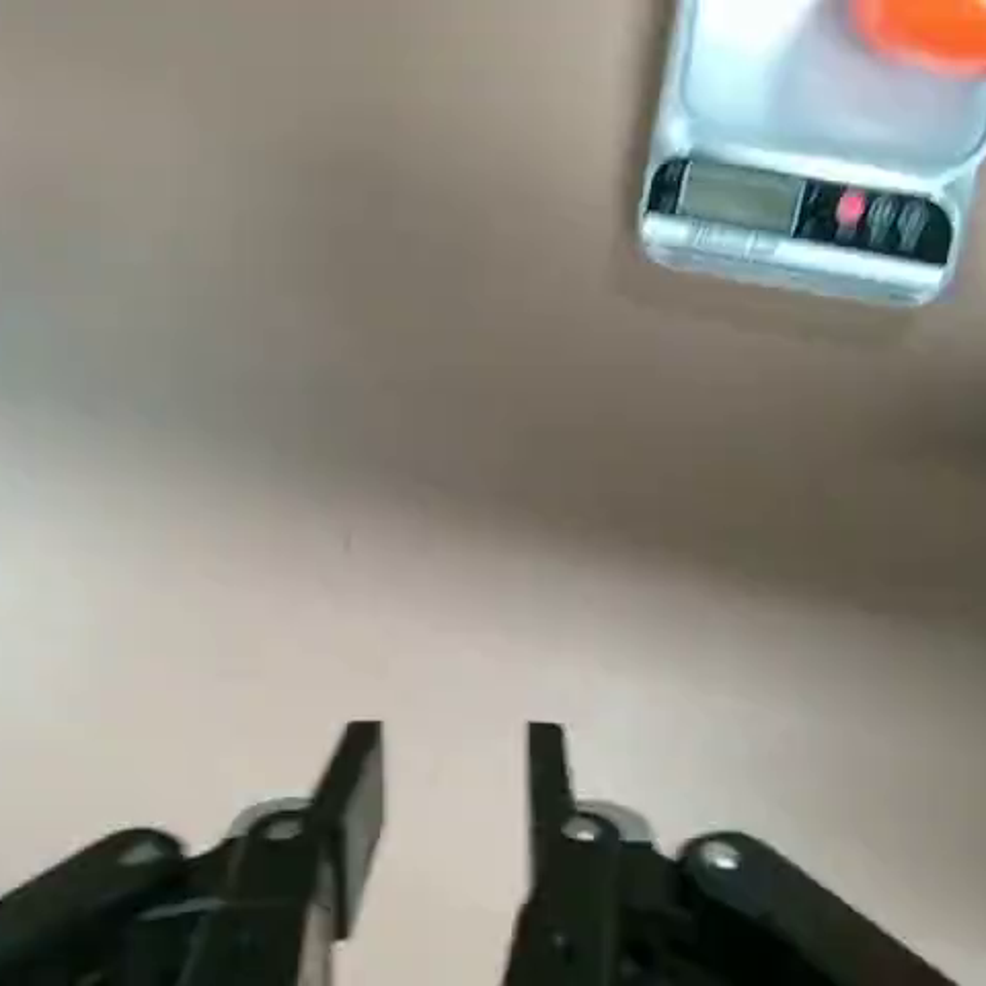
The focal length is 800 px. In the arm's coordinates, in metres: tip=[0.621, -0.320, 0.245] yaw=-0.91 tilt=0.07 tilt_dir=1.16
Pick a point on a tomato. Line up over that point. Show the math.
Tomato: at (968, 35)
Spot straight below the gripper: (506, 570)
Gap right in the picture: about 0.175 m
Gap up in the picture: about 0.216 m
Picture right, in the arm's axes = (cos(yaw), sin(yaw)) = (cos(-0.91), sin(-0.91)) = (0.614, -0.790)
Picture up, in the arm's axes = (-sin(yaw), cos(yaw)) = (0.790, 0.614)
Move = gap right * picture right + gap up * picture up = 0.175 * (0.614, -0.790) + 0.216 * (0.790, 0.614) = (0.278, -0.006) m
Goal = tip + move = (0.621, -0.320) + (0.278, -0.006) = (0.899, -0.326) m
Distance to move = sqrt(0.278^2 + (-0.006)^2) = 0.278 m
Lined up to begin with (within 0.02 m)? 0.278 >= 0.02, so no
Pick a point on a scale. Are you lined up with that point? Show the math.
Scale: at (816, 163)
Spot straight below the gripper: (506, 570)
Gap right in the picture: about 0.139 m
Gap up in the picture: about 0.188 m
Picture right, in the arm's axes = (cos(yaw), sin(yaw)) = (cos(-0.91), sin(-0.91)) = (0.614, -0.790)
Picture up, in the arm's axes = (-sin(yaw), cos(yaw)) = (0.790, 0.614)
Move = gap right * picture right + gap up * picture up = 0.139 * (0.614, -0.790) + 0.188 * (0.790, 0.614) = (0.234, 0.006) m
Goal = tip + move = (0.621, -0.320) + (0.234, 0.006) = (0.855, -0.314) m
Distance to move = sqrt(0.234^2 + 0.006^2) = 0.234 m
Lined up (within 0.02 m)? 0.234 >= 0.02, so no
